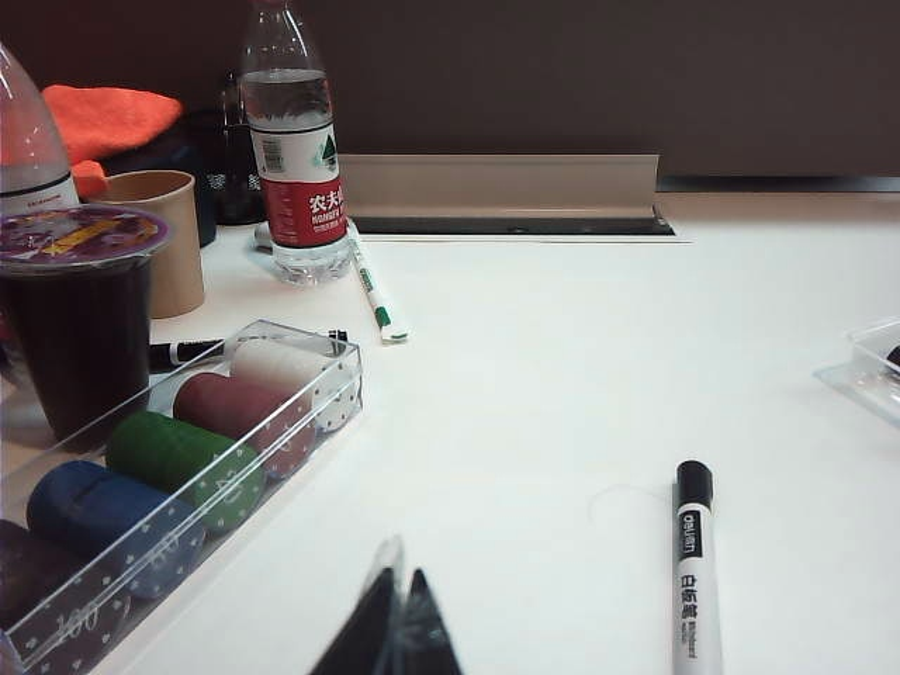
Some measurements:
Along the approach direction, how far must the gripper still advance to reach the black marker cap at (695, 478), in centimetres?

around 17.5 cm

The box at (107, 570): nearer than 9 cm to the end effector's fingertips?

no

Compared with the jaws, is the black marker cap at (695, 478) on the left or the right?

right

